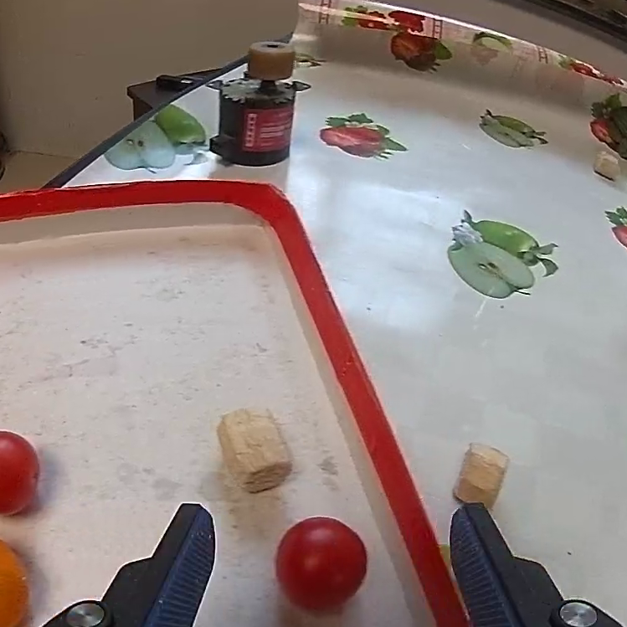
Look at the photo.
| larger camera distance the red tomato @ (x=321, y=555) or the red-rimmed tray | red-rimmed tray |
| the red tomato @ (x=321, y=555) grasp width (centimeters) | 3.0 |
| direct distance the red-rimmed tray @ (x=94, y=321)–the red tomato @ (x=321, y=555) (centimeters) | 16.0 |
